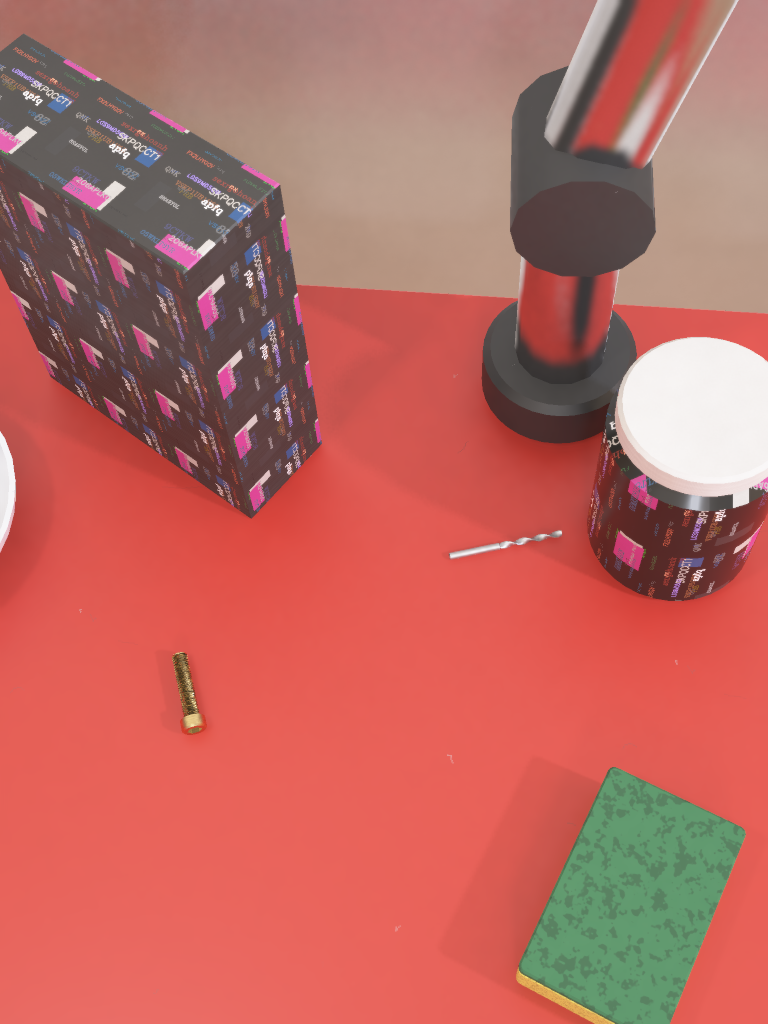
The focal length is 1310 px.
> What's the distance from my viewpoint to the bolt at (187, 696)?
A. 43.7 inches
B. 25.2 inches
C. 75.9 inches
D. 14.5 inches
B.
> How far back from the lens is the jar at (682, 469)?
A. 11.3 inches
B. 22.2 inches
B.
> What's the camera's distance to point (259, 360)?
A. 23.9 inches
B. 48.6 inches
A.
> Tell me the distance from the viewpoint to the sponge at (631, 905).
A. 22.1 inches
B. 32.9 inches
A.
